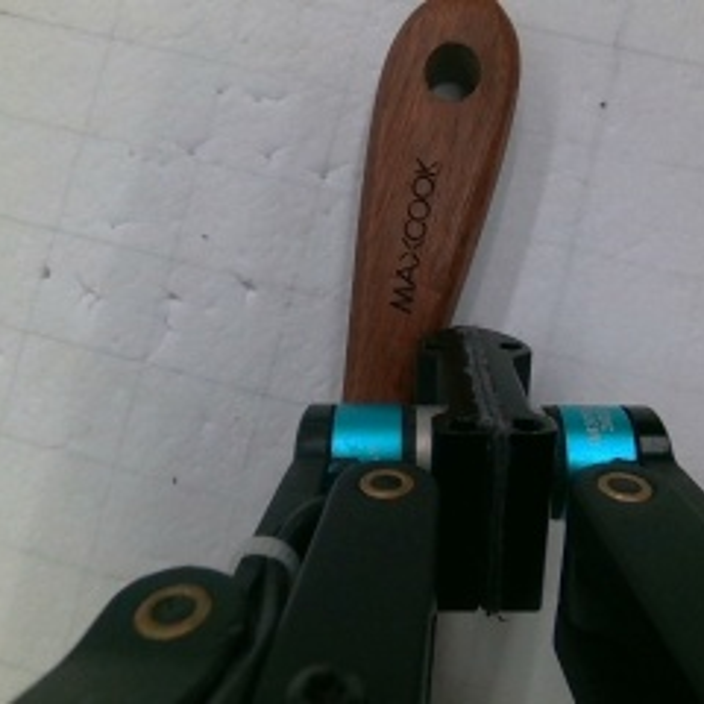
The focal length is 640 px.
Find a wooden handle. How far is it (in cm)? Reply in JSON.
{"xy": [444, 101], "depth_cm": 10.6}
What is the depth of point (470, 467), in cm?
7.4
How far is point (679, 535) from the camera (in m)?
0.06
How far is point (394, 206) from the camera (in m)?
0.10
